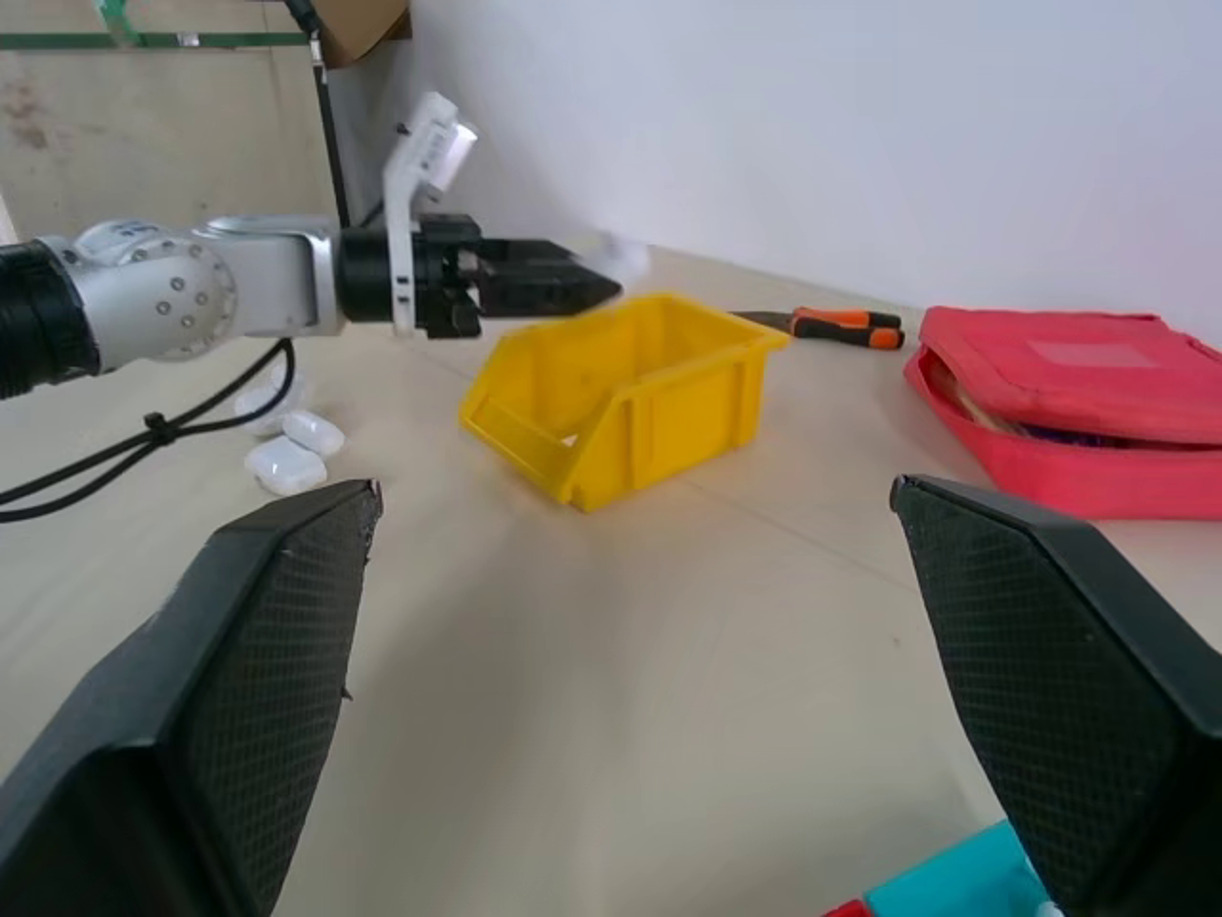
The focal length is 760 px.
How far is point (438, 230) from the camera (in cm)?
39.6
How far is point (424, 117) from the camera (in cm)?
38.2
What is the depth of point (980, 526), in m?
0.081
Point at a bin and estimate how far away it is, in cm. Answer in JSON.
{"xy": [632, 394], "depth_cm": 41.7}
